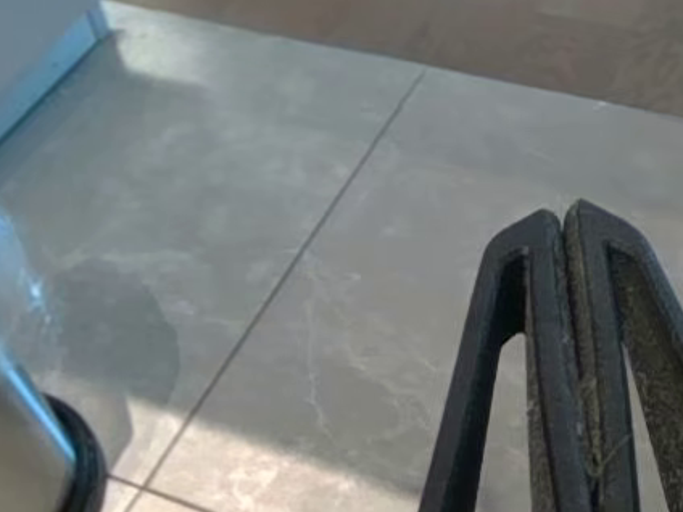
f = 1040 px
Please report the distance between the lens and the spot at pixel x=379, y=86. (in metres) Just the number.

1.106

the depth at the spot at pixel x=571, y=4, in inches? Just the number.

45.5

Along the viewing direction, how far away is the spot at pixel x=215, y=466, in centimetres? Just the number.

83.7

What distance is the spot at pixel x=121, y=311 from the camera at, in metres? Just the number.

0.961

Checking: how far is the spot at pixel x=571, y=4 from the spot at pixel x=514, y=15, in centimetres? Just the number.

6.8

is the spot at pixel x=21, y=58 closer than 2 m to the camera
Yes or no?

Yes

